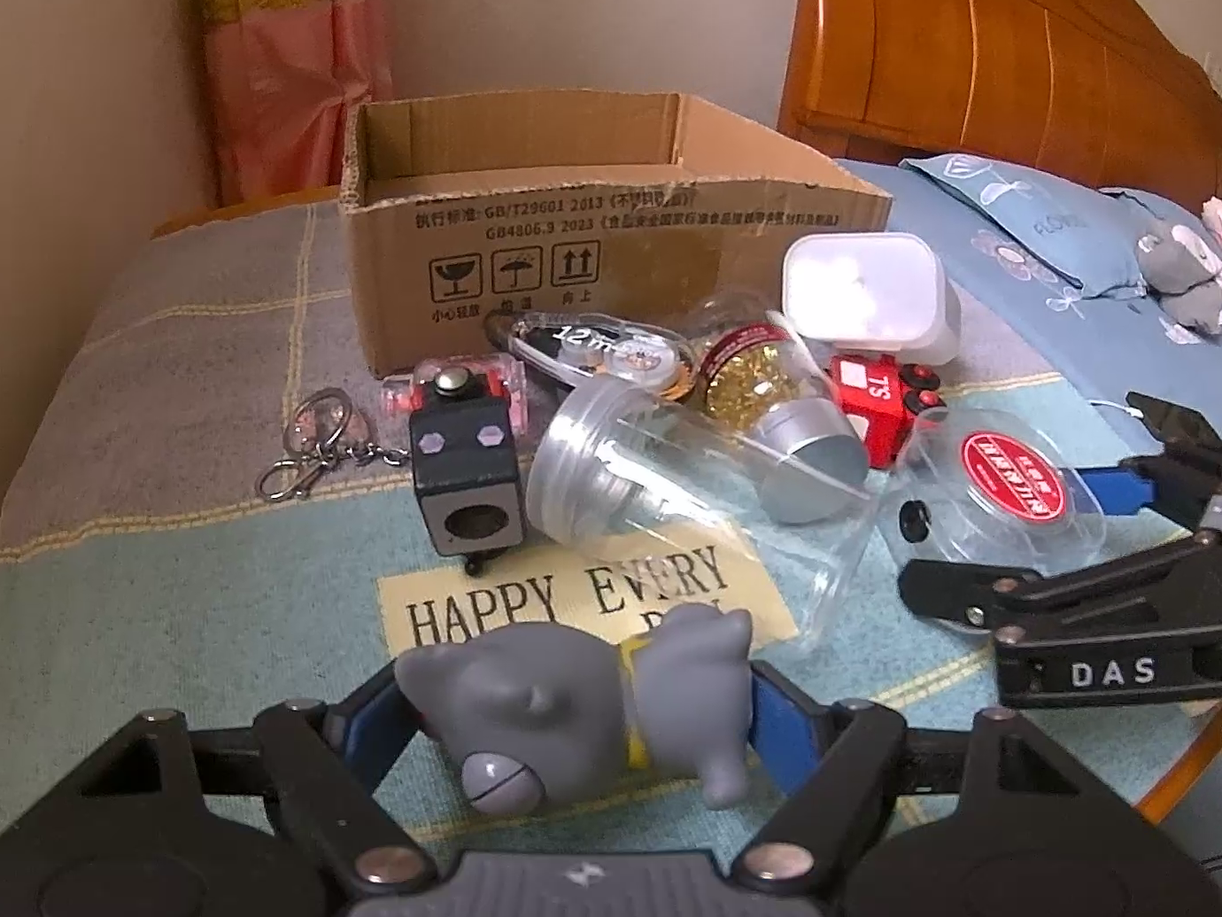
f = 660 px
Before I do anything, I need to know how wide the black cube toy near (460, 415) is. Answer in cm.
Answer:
2.7 cm
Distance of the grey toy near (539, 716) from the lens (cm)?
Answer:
11.6 cm
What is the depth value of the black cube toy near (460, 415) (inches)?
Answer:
6.9 in
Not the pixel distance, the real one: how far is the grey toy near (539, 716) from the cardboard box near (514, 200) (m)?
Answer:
0.184 m
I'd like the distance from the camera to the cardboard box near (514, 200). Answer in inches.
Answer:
8.7 in
